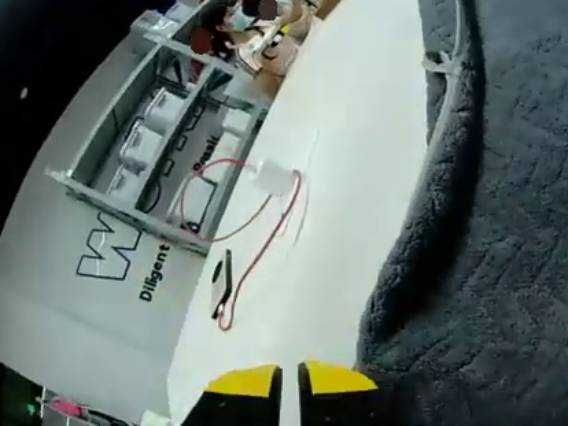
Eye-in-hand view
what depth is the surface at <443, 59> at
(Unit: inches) 5.7 inches
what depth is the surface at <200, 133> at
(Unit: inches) 65.4 inches
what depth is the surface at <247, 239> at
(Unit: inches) 18.2 inches
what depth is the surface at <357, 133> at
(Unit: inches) 9.0 inches
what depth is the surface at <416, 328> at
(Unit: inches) 4.6 inches
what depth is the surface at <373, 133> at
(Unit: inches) 8.1 inches
